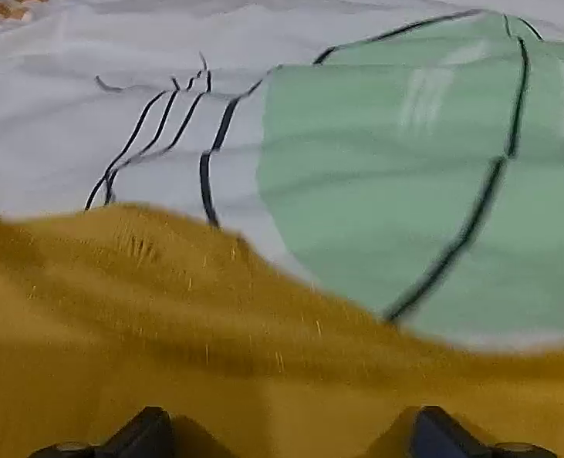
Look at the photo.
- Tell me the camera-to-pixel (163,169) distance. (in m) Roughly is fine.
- 0.25 m
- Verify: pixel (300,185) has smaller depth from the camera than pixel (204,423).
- no
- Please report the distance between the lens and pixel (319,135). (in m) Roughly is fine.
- 0.26 m
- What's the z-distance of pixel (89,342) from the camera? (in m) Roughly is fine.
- 0.17 m
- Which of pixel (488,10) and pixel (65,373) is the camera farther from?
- pixel (488,10)
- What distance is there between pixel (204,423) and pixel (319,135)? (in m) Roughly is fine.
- 0.15 m
